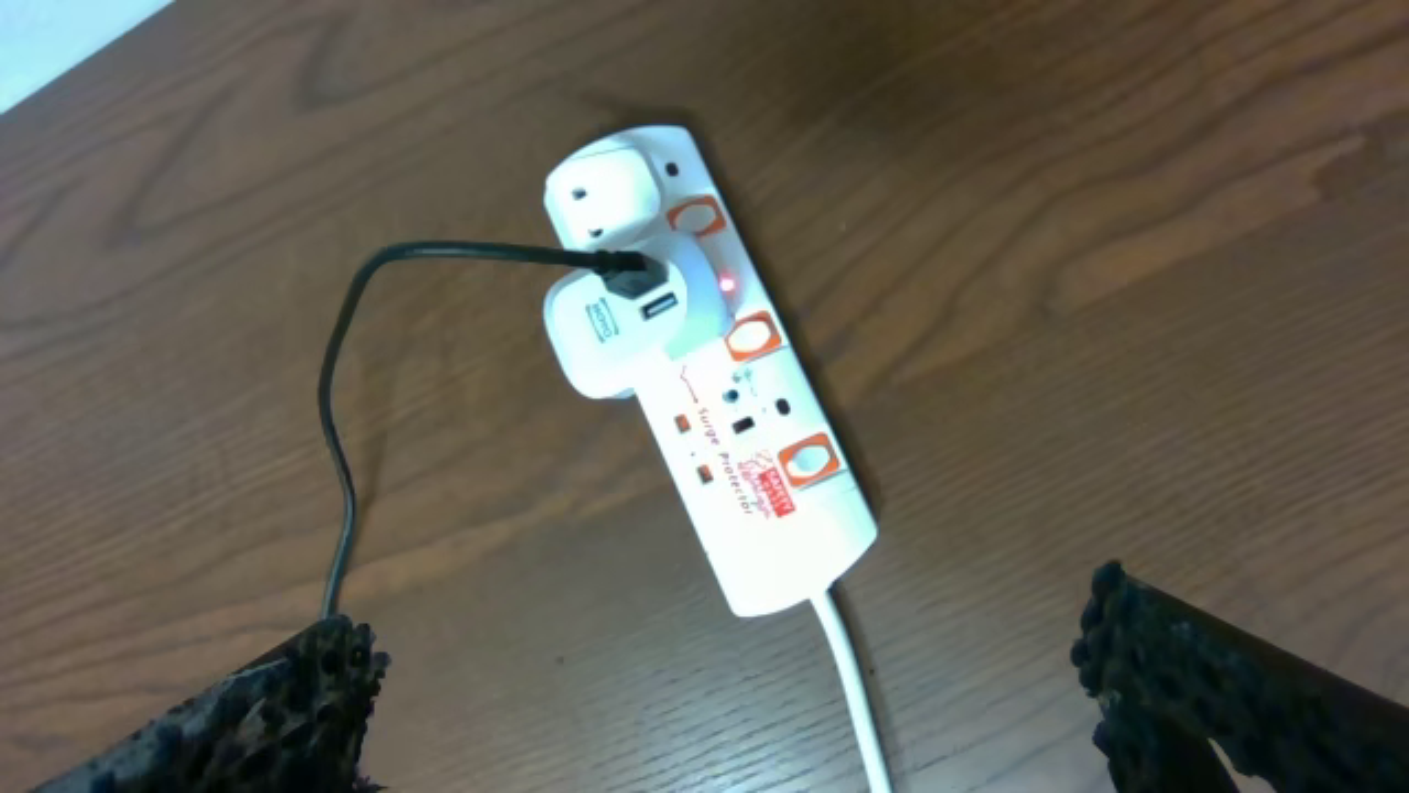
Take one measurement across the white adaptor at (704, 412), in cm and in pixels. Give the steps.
Physical size ≈ 20.3 cm
Edge pixels: (579, 152), (796, 602)
Apparent size = sqrt((796 - 579)^2 + (602 - 152)^2) = 500 px
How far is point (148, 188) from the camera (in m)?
0.388
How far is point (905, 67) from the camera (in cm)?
30.3
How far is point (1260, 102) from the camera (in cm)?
27.2
